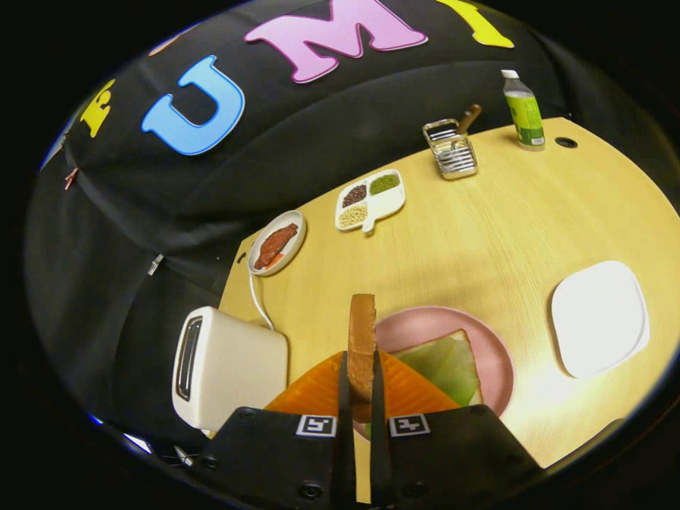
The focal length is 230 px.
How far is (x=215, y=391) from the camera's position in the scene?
208 millimetres

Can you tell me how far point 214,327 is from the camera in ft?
0.84

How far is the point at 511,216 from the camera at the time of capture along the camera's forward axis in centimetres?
26.7

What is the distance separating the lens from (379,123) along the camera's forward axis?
1.603 ft

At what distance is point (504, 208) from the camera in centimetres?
28.0

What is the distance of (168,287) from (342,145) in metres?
0.88

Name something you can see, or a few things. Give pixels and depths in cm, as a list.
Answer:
- upright bread slice (363, 340): 12.1 cm

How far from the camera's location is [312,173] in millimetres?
622

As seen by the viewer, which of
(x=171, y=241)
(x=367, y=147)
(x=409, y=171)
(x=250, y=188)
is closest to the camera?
(x=409, y=171)

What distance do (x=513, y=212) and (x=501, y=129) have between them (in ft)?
1.16

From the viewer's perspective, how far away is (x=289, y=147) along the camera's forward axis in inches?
21.78

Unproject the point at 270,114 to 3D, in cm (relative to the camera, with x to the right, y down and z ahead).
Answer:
(-18.7, -40.7, 46.6)

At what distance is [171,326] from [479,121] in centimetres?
128.4

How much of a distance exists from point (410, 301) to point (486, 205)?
0.21 m

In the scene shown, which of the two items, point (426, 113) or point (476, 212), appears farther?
point (426, 113)

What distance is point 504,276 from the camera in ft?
0.74

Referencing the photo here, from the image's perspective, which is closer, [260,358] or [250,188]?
[260,358]

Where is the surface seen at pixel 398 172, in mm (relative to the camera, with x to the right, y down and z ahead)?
(124, -210, 472)
